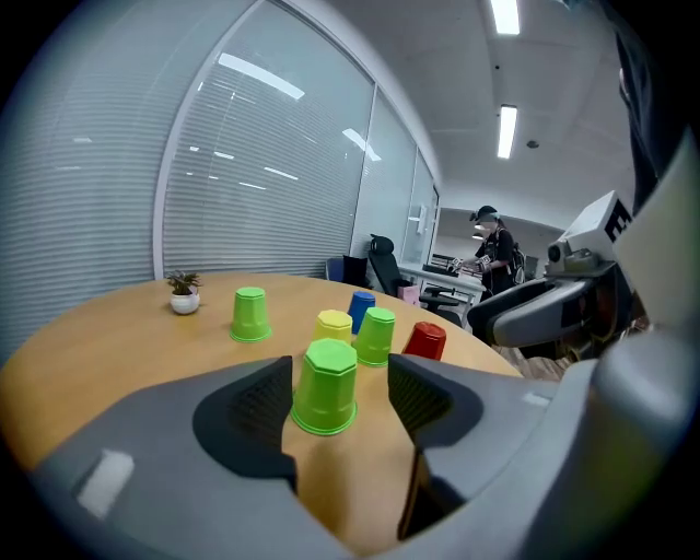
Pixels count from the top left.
Depth to the spot at pixel <433, 281>, please. Roughly is fine.
=> 153 centimeters
Looking at this photo, what's the depth of the spot at pixel <325, 260>? Roughly is fine.
=> 107 centimeters
Does the spot at pixel <299, 177> lie beyond 30 centimeters of the camera? (Y/N)
=> Y
The spot at pixel <253, 219> and the spot at pixel <395, 186>: which one is nearer to the camera?
=> the spot at pixel <253, 219>
What distance is the spot at pixel <360, 142> from the camera at? Roughly is fine.
=> 100 centimeters
Measure the spot at pixel <360, 142> to the spot at pixel <470, 163>, straight line. Roughly is fine.
=> 371 centimeters
What's the distance to the spot at pixel <470, 163> from the camera position? Roughly is fine.
=> 283 centimeters
